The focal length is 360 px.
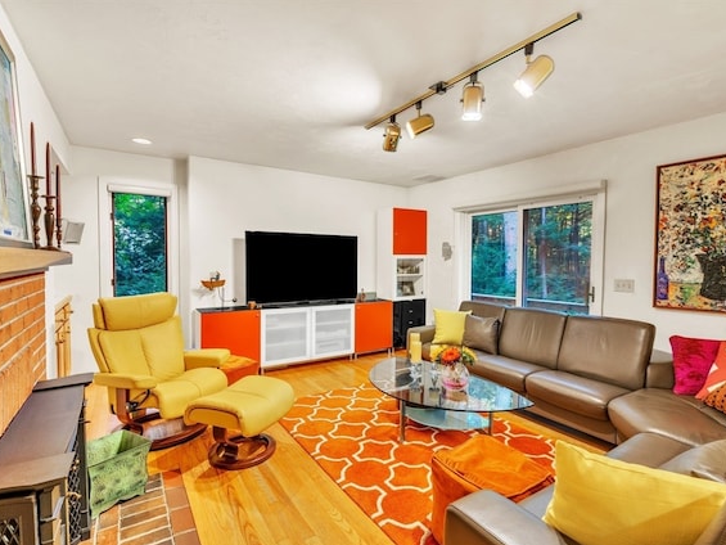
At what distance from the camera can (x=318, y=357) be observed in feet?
15.1

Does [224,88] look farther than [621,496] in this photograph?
Yes

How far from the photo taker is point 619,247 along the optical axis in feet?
10.8

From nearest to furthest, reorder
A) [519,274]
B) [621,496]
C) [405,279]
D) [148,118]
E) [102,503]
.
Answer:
[621,496] → [102,503] → [148,118] → [519,274] → [405,279]

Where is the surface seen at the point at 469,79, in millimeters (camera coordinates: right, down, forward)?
(668, -1203, 2229)

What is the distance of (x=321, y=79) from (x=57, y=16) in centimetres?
129

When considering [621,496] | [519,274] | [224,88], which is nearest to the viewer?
[621,496]

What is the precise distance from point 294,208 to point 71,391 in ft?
11.3

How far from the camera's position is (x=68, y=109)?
2.92m

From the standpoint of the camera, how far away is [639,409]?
216 cm

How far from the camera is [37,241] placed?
1.84 meters

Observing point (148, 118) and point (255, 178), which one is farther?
point (255, 178)

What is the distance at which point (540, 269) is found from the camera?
4129mm

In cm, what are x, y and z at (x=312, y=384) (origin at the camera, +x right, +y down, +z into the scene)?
(-51, 118, 385)

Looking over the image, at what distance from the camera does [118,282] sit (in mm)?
4215

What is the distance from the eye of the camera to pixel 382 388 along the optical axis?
8.68ft

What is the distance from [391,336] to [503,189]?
2.41m

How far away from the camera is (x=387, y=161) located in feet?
13.9

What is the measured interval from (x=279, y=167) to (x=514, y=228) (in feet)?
9.99

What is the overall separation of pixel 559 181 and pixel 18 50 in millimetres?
4258

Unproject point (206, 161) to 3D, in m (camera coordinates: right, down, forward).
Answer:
(-1.78, -1.27, 4.26)

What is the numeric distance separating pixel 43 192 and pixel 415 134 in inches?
104

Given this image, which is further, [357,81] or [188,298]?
[188,298]
